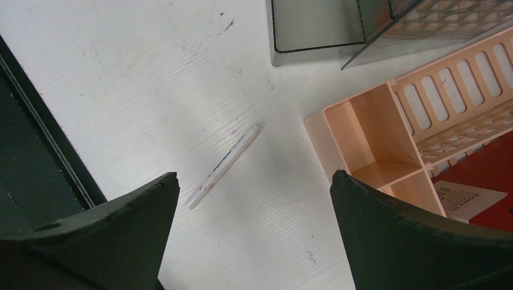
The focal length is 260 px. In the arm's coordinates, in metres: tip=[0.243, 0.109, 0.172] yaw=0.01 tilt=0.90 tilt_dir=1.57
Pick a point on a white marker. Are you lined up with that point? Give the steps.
White marker: at (250, 135)
Going straight down, the gripper lands at: (254, 164)
Gap right in the image ≈ -0.005 m
Gap up in the image ≈ 0.034 m
Image right, in the arm's axes = (cos(yaw), sin(yaw)) = (cos(0.01), sin(0.01)) = (1.000, 0.010)
Image up, in the arm's axes = (-sin(yaw), cos(yaw)) = (-0.010, 1.000)
Move = gap right * image right + gap up * image up = -0.005 * (1.000, 0.010) + 0.034 * (-0.010, 1.000) = (-0.005, 0.034) m
New position = tip + move = (0.243, 0.109) + (-0.005, 0.034) = (0.238, 0.143) m
Distance to move = sqrt((-0.005)^2 + 0.034^2) = 0.034 m
Lined up (within 0.02 m)? 0.034 >= 0.02, so no
